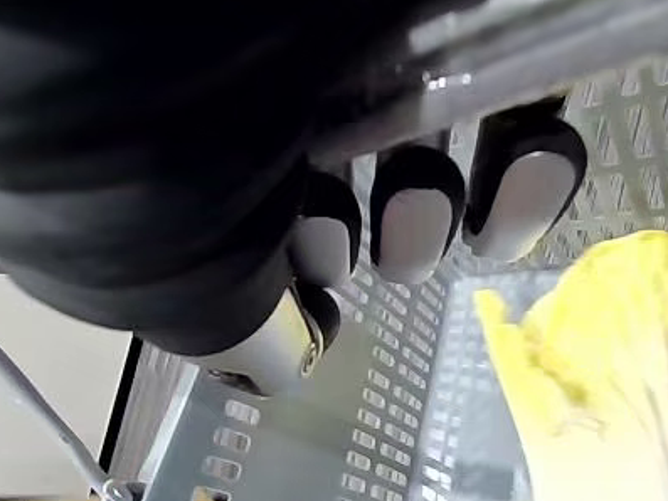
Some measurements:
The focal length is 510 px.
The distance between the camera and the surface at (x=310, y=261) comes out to 103mm.
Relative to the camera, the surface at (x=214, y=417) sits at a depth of 210mm.
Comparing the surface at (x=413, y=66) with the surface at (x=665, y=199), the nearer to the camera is the surface at (x=413, y=66).
